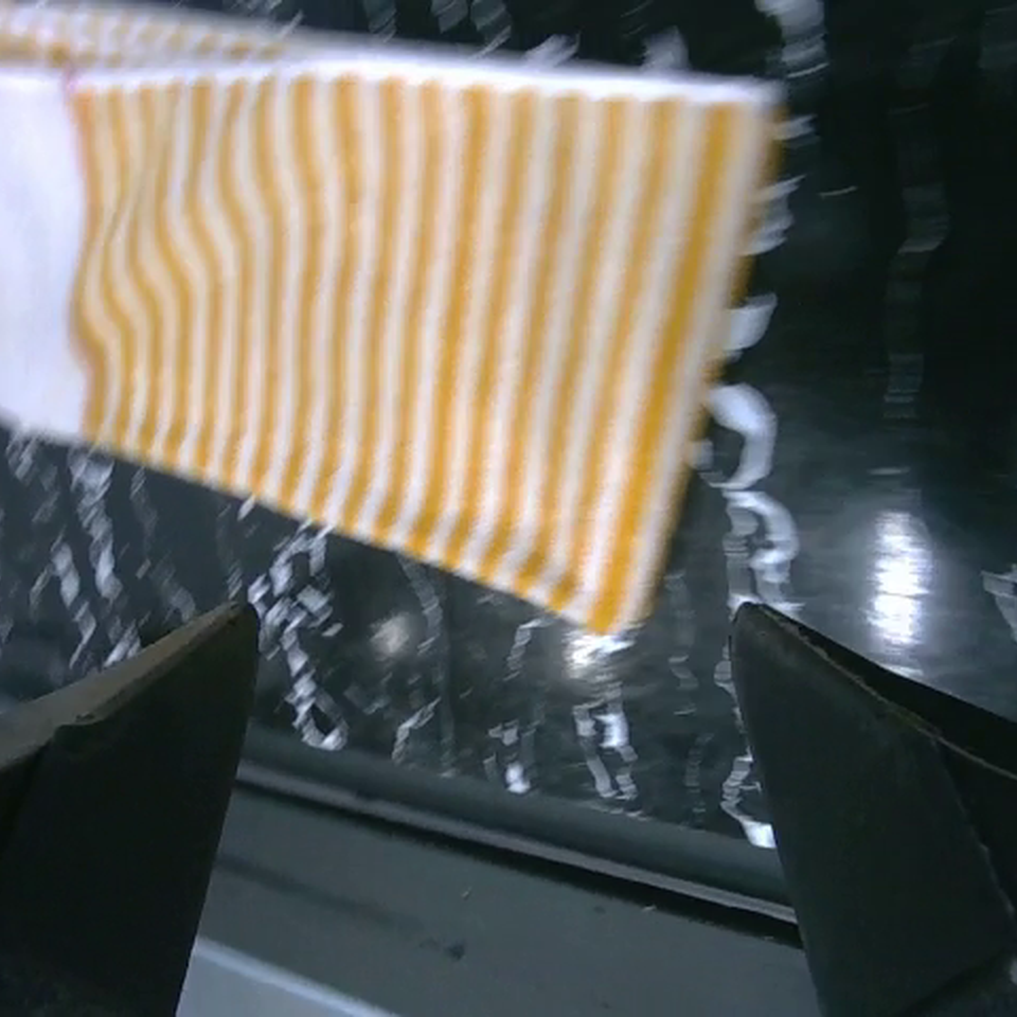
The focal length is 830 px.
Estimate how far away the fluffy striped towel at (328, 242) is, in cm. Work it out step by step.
True span ≈ 17.4 cm
Endpoints: (296, 516), (351, 49)
Span in pixels = √((351 - 296)² + (516 - 49)²) = 470 px
Distance from the camera = focal length · true span / span in pixels = 830 · 17.4 / 470 = 30.7 cm
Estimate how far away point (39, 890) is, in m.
0.08
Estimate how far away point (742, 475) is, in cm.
28.6
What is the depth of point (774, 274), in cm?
26.3
